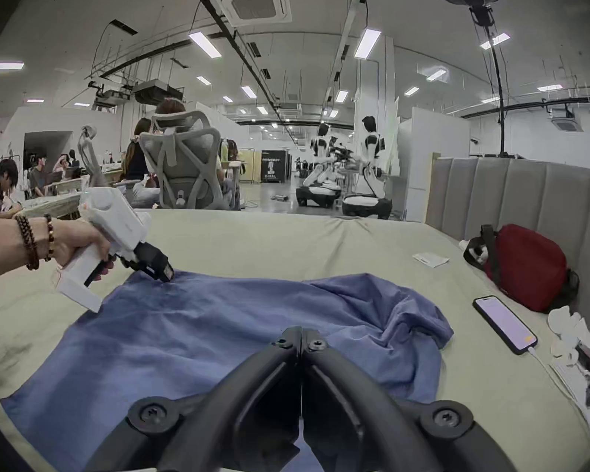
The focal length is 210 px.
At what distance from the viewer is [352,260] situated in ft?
1.667

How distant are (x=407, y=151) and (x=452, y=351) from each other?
323.5 cm

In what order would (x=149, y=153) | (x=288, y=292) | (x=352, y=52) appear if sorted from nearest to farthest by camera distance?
(x=288, y=292)
(x=149, y=153)
(x=352, y=52)

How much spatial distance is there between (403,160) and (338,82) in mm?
4598

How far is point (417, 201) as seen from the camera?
2.697 metres

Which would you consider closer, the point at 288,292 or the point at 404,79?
the point at 288,292

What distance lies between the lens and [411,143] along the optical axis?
2518mm

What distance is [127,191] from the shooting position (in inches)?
51.84

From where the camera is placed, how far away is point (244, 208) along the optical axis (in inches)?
138.61

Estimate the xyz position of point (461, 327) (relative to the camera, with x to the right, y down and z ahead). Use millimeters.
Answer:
(278, 154, 258)

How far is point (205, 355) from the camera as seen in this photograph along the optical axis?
0.676ft

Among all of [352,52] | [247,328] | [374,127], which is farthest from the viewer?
[352,52]

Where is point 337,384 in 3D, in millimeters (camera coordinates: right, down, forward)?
(14, 52, 61)

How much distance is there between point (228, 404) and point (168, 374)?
0.197 m

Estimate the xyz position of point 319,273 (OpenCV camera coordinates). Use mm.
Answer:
(53, 80, 446)

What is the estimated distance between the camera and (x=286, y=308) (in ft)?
0.990

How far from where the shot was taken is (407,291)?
0.296 metres

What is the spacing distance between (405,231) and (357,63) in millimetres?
6230

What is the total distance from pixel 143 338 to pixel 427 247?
0.769m

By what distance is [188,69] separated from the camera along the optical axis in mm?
4864

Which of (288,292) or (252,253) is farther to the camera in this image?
(252,253)

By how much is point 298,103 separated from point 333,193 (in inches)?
195.85

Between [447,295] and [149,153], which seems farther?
[149,153]
